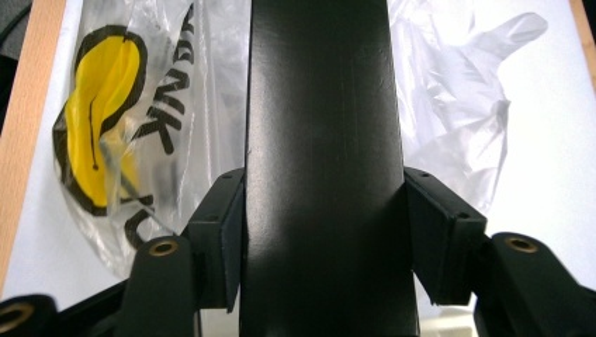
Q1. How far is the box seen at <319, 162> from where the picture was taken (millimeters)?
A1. 91

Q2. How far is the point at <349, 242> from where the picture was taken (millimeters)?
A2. 85

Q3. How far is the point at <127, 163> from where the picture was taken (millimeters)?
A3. 156

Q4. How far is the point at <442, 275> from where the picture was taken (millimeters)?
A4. 72

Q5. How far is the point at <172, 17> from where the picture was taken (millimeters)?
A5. 217

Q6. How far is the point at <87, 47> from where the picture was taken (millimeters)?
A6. 163

